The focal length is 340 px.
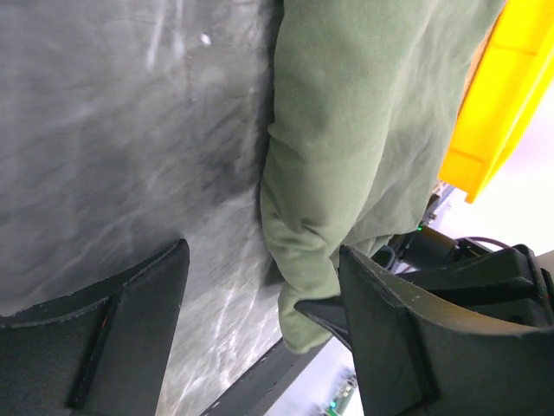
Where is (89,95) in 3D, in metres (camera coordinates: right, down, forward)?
(-0.052, -0.032, 0.094)

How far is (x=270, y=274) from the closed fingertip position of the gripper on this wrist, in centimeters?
8.6

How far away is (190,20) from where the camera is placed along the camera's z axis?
4.18 inches

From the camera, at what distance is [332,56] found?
125mm

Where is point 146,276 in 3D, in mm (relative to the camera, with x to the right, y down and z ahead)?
(-40, 20, 105)

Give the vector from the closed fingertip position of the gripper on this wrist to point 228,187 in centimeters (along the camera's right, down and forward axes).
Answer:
(-1.6, -2.8, 0.8)

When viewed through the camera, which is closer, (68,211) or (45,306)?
(45,306)

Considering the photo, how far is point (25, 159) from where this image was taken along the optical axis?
8.9 centimetres

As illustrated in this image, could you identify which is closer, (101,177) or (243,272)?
(101,177)

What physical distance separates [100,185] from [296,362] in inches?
12.58

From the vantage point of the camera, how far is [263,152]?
0.542 feet

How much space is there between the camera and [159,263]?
4.57 inches

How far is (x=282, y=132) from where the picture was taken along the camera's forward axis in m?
0.147

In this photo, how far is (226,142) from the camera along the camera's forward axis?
0.143 meters

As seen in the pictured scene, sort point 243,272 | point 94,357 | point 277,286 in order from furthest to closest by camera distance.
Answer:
point 277,286 > point 243,272 > point 94,357

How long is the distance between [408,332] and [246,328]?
0.613ft

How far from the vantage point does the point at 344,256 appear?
14.4 cm

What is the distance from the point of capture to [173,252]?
131mm

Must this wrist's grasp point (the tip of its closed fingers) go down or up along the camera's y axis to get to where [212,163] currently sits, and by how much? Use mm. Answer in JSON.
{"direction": "up", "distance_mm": 37}

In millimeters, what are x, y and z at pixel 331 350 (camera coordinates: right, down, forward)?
(82, 205, 493)

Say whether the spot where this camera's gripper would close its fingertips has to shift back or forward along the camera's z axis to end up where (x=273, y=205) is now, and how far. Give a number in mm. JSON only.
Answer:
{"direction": "forward", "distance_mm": 22}

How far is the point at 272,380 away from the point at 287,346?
0.438 ft

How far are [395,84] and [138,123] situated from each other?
102 mm

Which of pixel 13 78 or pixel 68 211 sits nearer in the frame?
pixel 13 78

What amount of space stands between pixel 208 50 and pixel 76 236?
77mm

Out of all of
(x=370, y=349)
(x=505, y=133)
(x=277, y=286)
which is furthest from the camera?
(x=505, y=133)

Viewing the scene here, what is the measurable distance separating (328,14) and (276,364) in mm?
298
